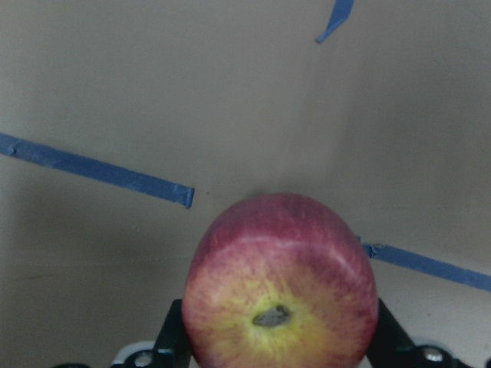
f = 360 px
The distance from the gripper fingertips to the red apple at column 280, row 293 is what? 4.3 centimeters
